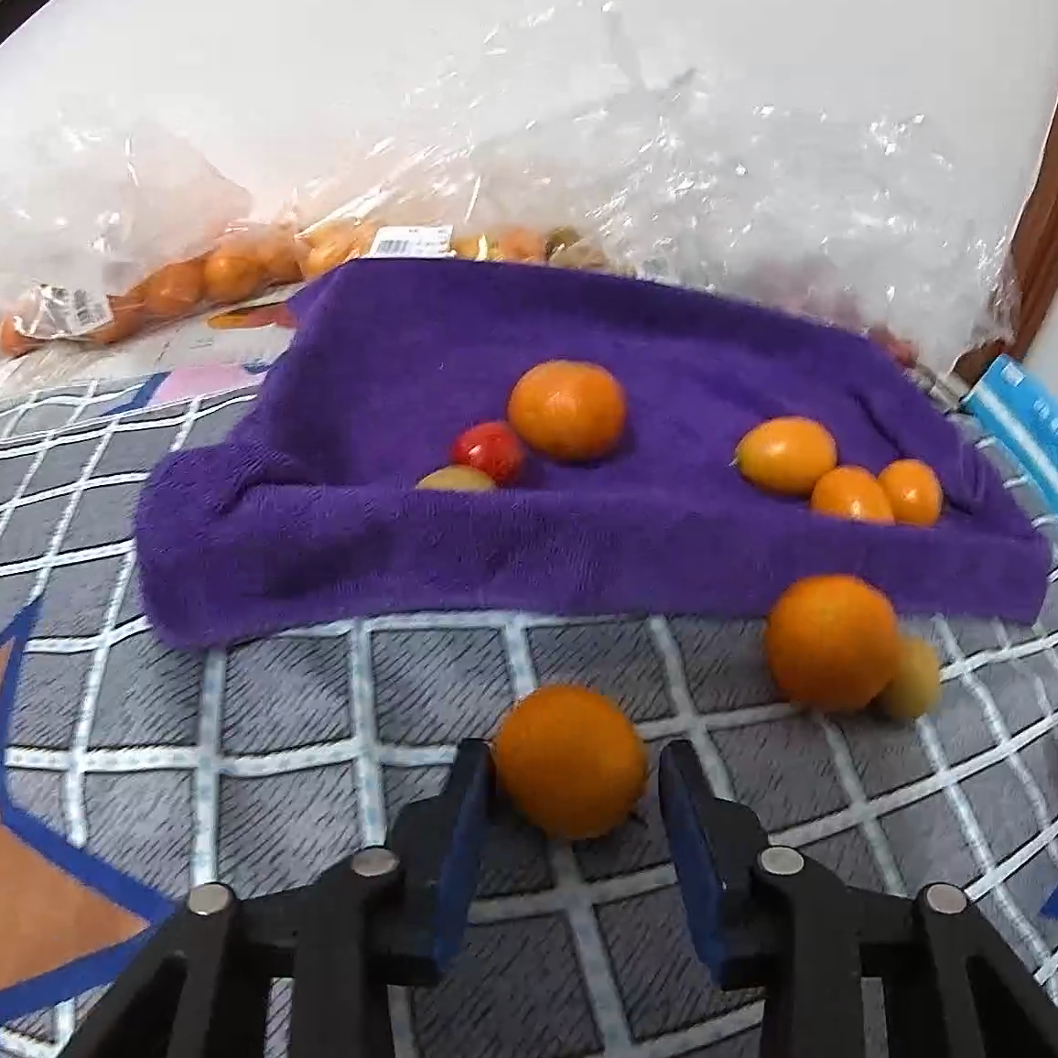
**Question:** From the camera's view, which of right or left makes the statement 'the cherry tomato at (487,451) lies to the ___ of the yellowish fruit at (911,677)' true?
**Answer:** Left.

**Question:** Suppose a robot labels objects in order along a horizontal pass, and the yellowish fruit at (911,677) gets a later label than the mandarin at (569,760). Did it start at the left or right?
**Answer:** Left.

